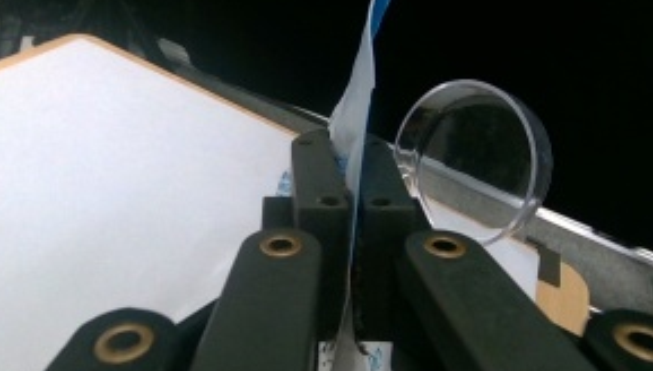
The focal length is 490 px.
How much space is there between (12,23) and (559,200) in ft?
6.334

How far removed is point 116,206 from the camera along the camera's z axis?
0.350 m

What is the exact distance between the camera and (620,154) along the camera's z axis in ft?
4.166

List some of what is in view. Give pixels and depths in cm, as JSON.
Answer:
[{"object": "dish", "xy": [473, 154], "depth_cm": 24.5}]

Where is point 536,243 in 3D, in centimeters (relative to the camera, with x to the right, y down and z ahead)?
(20.0, 5.5, 47.7)

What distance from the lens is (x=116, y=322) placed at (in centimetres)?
6.1

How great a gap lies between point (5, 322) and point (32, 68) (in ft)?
0.919

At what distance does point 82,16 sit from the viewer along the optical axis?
1.432m

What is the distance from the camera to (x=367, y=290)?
0.291 feet

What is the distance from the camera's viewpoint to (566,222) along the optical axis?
5.289ft

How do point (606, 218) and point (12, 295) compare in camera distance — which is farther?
point (606, 218)

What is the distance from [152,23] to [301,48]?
0.505 m

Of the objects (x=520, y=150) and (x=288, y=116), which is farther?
(x=288, y=116)

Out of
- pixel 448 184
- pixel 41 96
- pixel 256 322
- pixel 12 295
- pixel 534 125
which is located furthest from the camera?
pixel 41 96

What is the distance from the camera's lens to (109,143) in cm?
39.8

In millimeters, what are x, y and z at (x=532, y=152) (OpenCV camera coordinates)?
(84, -13, 204)

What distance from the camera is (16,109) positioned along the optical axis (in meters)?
0.401

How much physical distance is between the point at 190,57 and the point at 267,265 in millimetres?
1599
